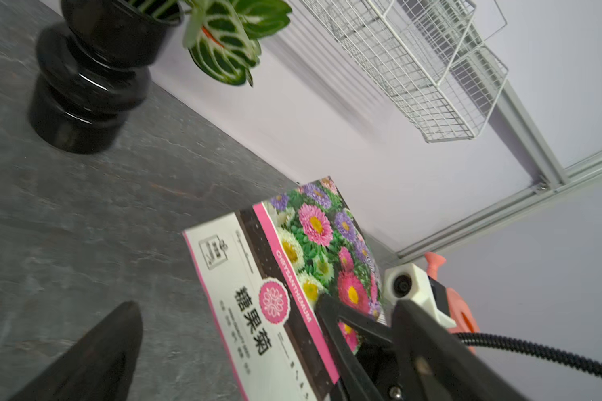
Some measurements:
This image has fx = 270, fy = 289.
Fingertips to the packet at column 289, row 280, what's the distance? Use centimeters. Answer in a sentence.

I'd put it at 7.7 cm.

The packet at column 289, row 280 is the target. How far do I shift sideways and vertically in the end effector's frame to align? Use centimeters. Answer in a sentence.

You'd move 1.7 cm to the right and 4.9 cm down.

